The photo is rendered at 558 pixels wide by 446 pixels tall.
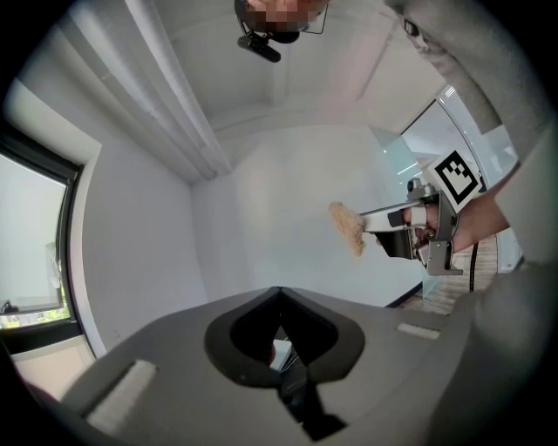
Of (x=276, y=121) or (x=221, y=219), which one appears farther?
(x=276, y=121)

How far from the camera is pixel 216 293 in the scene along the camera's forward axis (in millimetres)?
1118

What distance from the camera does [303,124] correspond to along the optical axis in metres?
1.387

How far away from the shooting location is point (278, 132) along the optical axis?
1364mm

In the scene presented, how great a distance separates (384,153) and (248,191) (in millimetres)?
1722

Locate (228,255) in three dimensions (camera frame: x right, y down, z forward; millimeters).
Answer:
(-458, 313, 1166)

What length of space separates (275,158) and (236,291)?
4.500ft

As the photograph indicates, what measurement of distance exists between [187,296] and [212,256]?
1.386 feet

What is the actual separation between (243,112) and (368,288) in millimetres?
2611

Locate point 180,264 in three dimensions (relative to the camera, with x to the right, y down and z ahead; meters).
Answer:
(-0.808, 0.349, 0.913)

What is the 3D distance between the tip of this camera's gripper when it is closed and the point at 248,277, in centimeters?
115.7

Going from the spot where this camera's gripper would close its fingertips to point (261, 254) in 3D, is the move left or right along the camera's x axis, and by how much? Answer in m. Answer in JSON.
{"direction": "left", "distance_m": 0.152}

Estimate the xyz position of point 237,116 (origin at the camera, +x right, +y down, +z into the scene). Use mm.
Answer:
(-548, -1442, 1460)

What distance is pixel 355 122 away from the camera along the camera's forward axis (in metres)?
1.382

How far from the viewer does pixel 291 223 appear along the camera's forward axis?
46.78 inches

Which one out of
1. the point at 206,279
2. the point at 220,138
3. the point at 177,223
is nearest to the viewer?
the point at 177,223

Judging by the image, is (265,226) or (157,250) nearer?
(157,250)

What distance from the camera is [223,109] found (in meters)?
1.459

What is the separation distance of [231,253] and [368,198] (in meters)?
1.477

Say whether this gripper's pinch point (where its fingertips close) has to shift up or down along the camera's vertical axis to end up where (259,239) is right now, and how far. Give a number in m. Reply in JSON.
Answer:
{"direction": "down", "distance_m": 0.108}

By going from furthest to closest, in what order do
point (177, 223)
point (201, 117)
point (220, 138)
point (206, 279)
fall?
1. point (220, 138)
2. point (206, 279)
3. point (177, 223)
4. point (201, 117)

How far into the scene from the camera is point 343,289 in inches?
43.22

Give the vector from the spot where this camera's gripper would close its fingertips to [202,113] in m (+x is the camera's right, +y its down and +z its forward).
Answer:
(-0.478, -0.734, 0.505)

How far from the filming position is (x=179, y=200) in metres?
1.051

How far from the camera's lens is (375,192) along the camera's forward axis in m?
1.213

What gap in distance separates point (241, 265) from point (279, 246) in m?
0.389

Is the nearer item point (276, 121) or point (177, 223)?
point (177, 223)
